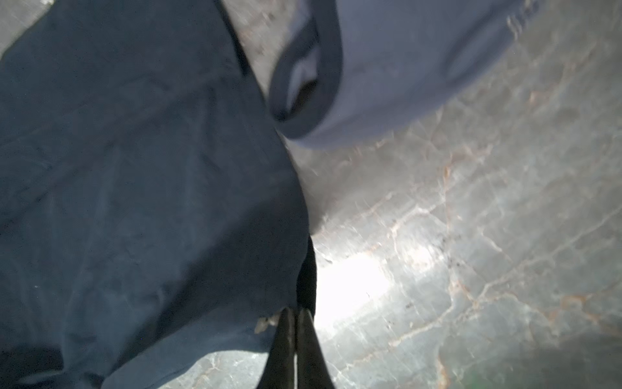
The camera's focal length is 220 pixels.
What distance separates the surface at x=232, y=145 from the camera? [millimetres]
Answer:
Roughly 179 millimetres.
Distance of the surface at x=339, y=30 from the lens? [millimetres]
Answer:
146 millimetres or so.
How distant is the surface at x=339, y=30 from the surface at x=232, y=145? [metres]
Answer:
roughly 0.11 metres
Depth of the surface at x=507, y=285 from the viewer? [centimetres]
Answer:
Approximately 16 centimetres.
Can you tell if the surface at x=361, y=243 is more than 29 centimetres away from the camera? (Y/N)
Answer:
N
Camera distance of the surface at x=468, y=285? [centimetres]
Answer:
About 17 centimetres.
